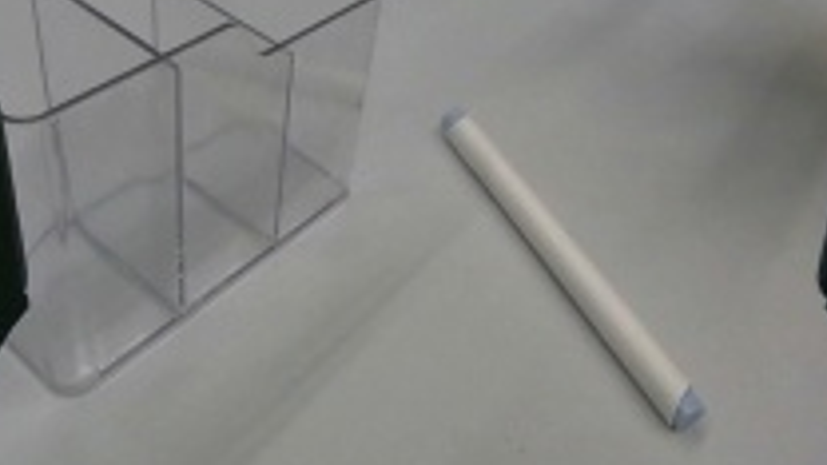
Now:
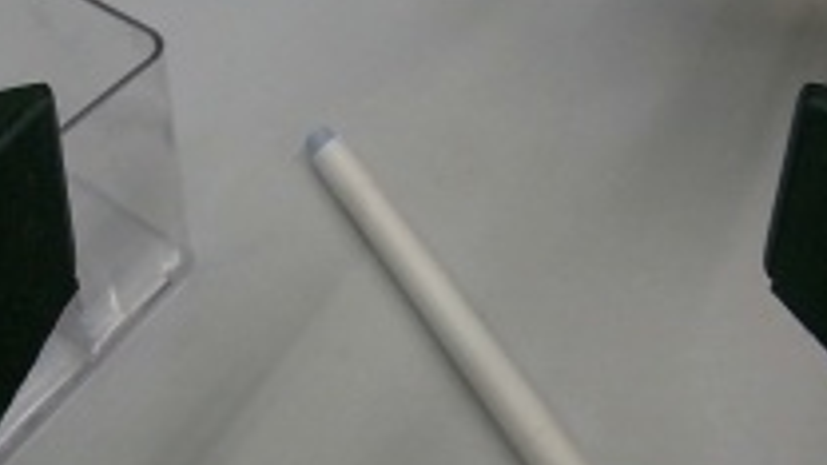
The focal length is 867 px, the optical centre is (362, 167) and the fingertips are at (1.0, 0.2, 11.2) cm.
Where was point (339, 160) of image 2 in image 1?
[470, 133]
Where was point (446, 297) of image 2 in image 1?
[559, 239]
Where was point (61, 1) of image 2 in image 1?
out of view
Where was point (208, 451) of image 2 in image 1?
[363, 324]
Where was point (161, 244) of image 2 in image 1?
[323, 177]
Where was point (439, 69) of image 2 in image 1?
[547, 85]
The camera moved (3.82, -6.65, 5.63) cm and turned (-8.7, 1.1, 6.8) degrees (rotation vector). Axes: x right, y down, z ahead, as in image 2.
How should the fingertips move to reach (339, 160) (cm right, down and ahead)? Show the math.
Match in image 1: (470, 133)
Lens distortion: small
Without the rotation = (470, 133) rotated by (8.7, -1.1, -6.8) degrees = (442, -12)
Disparity in y = -12 - 160 = -172 px
Pixels from centre = -12 - 167 = -179 px
Depth = (focal length · move down - pixels from centre · move ahead) / disparity = (867 · (-6.65) - (-179) · 5.63) / (-172) = (-5765.55 - (-1007.77)) / (-172) = -4757.78 / (-172) = 27.7 cm
Right of the camera = (x - centre x) · depth / focal length = (339 - 362) · 27.7 / 867 = -0.7 cm
Down from the camera = (y - centre y) · depth / focal length = (160 - 167) · 27.7 / 867 = -0.2 cm
Offset = (right, down, depth) - fingertips = (-0.7, -0.2, 27.7) - (1.0, 0.2, 11.2) = (-1.7, -0.4, 16.5) cm
Is that point where the fingertips would close? no
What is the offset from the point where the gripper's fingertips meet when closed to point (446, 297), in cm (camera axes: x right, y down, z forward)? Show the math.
Match in image 1: (559, 239)
Lens distortion: small
Without the rotation = (559, 239) rotated by (8.7, -1.1, -6.8) degrees = (541, 85)
Disparity in y = 85 - 297 = -212 px
Pixels from centre = 85 - 167 = -82 px
Depth = (focal length · move down - pixels from centre · move ahead) / disparity = (867 · (-6.65) - (-82) · 5.63) / (-212) = (-5765.55 - (-461.66)) / (-212) = -5303.89 / (-212) = 25.0 cm
Right of the camera = (x - centre x) · depth / focal length = (446 - 362) · 25.0 / 867 = 2.4 cm
Down from the camera = (y - centre y) · depth / focal length = (297 - 167) · 25.0 / 867 = 3.7 cm
Offset = (right, down, depth) - fingertips = (2.4, 3.7, 25.0) - (1.0, 0.2, 11.2) = (1.4, 3.5, 13.8) cm
Is that point where the fingertips would close? no
